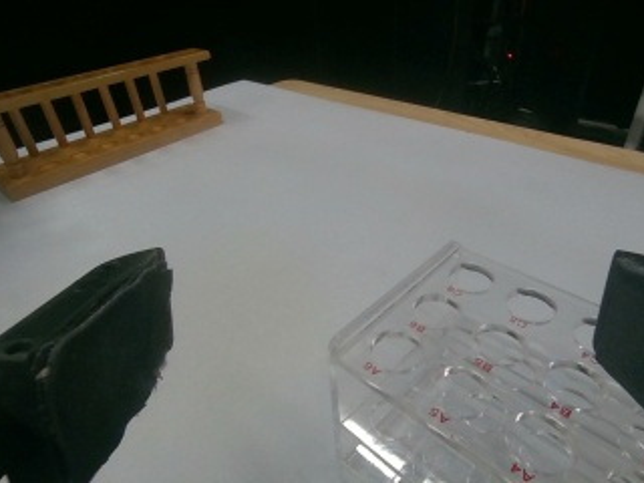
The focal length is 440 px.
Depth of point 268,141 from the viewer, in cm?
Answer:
It's 48.4 cm away.
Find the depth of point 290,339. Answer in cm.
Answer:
The camera is 24.5 cm from point 290,339.
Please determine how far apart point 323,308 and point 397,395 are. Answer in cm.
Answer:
approx 13.5 cm
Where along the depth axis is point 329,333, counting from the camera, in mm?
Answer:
246 mm.
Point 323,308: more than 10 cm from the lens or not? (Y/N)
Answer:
Y
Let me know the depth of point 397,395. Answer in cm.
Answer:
Roughly 12.9 cm.
